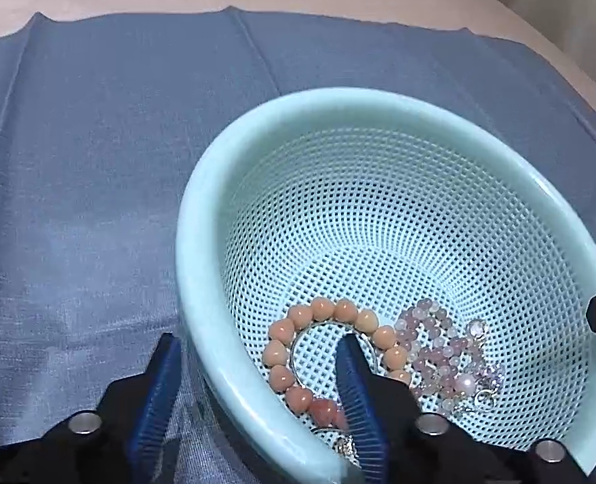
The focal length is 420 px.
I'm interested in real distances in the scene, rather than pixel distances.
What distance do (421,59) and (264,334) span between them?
35.1 cm

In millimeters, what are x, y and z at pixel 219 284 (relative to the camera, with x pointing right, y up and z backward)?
(-23, -12, -121)

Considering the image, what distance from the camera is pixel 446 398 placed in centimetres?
19.4

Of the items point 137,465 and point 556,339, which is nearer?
point 137,465

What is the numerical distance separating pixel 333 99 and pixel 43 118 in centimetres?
18.7

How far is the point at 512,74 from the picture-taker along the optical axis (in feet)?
1.458

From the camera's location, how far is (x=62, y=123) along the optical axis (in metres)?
0.233

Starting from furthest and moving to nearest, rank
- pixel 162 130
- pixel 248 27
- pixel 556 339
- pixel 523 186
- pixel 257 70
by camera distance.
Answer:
pixel 248 27 > pixel 257 70 > pixel 162 130 > pixel 523 186 > pixel 556 339

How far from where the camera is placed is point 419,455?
0.072m

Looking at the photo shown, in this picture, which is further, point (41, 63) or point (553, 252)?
point (41, 63)

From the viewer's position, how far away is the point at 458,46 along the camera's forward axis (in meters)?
0.450

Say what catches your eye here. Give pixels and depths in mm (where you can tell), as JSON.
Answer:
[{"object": "blue cloth", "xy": [19, 239], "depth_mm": 182}, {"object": "basket", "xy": [399, 178], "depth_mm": 233}, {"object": "orange bead bracelet", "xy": [328, 347]}, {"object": "pale pink bead bracelet", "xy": [443, 350]}]

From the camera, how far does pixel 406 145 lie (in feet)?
0.719

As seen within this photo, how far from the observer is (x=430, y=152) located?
221mm

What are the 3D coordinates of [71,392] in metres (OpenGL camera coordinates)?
(-0.095, -0.065, -0.151)

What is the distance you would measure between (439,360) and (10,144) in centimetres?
27.9

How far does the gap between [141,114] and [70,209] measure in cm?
8.9

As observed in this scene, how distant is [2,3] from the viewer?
12.92 inches
